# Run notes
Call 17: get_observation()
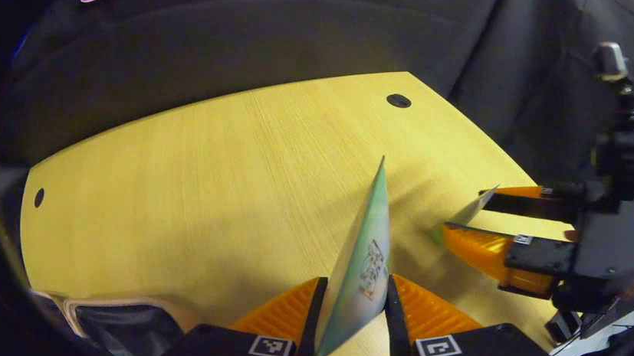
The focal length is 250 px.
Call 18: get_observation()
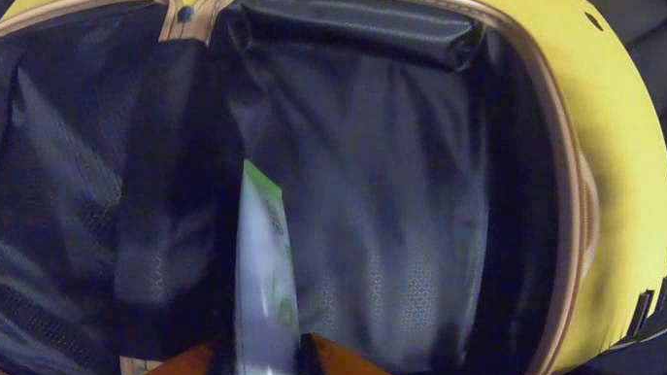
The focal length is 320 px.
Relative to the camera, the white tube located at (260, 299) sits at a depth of 12 cm.
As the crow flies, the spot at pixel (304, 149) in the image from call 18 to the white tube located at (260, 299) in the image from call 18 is 13 cm.
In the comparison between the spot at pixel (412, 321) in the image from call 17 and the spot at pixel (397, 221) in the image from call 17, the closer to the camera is the spot at pixel (412, 321) in the image from call 17.
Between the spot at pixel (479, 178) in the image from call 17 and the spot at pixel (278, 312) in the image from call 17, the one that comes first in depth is the spot at pixel (278, 312) in the image from call 17.
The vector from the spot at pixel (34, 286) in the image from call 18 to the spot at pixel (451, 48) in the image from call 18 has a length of 37 cm.
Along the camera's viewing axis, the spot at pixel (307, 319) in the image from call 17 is 9 cm out.
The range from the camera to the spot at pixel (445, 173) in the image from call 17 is 35 cm.
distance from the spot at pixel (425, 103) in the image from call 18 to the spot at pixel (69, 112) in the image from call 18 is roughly 26 cm
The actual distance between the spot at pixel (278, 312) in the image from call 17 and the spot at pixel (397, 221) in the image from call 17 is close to 24 cm.
